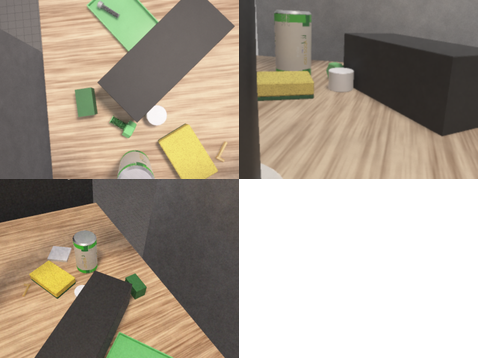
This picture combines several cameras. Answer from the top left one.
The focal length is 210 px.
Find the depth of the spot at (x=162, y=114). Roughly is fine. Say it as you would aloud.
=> Forty-four centimetres
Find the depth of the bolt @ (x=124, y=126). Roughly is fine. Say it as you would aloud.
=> Forty-five centimetres
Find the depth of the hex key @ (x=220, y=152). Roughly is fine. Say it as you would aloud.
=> Forty-five centimetres
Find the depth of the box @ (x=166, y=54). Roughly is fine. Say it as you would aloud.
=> Thirty-nine centimetres
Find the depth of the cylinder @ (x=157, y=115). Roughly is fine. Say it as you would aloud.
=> Forty-four centimetres
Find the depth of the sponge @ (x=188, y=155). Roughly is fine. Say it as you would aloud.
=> Forty-four centimetres
